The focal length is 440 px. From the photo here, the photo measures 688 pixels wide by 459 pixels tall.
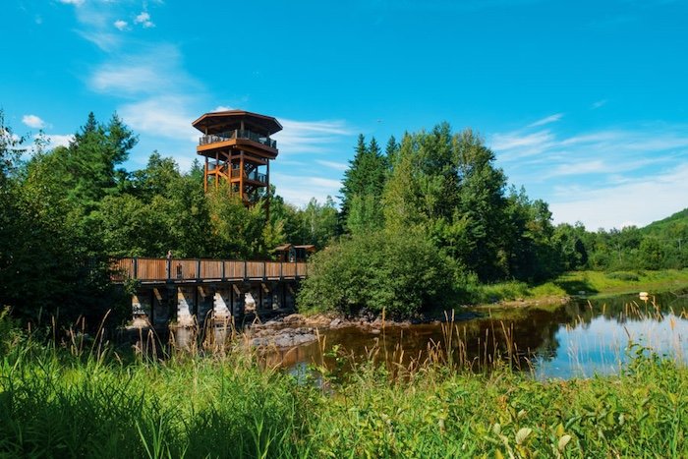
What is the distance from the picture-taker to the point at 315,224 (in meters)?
65.9

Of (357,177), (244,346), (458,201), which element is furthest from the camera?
(357,177)

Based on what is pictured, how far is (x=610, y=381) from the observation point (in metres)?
5.75

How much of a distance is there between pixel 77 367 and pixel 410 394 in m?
3.98

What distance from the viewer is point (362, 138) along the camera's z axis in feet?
240

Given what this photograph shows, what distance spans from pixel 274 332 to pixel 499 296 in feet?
74.9

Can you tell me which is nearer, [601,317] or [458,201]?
[601,317]

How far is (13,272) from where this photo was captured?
34.9 feet

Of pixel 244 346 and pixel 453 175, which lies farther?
pixel 453 175

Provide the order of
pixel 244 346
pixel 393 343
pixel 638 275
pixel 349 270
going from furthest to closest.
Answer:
pixel 638 275, pixel 349 270, pixel 393 343, pixel 244 346

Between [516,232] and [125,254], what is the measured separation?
124 feet

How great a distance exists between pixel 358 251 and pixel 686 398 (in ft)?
78.2

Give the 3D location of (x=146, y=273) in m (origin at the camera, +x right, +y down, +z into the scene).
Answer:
(-9.07, 2.03, 20.14)

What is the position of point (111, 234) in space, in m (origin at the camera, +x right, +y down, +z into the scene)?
(-11.57, 0.24, 21.78)

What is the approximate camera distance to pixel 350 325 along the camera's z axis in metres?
24.4

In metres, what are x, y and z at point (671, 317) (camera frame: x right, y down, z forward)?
(4.48, 1.21, 5.98)

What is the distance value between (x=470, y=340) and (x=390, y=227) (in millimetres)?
23464

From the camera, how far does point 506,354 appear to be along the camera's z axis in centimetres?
1403

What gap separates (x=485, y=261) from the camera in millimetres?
42188

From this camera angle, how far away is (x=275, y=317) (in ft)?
88.7

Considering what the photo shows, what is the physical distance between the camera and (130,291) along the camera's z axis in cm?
1616

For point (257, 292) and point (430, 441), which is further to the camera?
point (257, 292)

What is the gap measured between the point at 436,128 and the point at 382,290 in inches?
1033
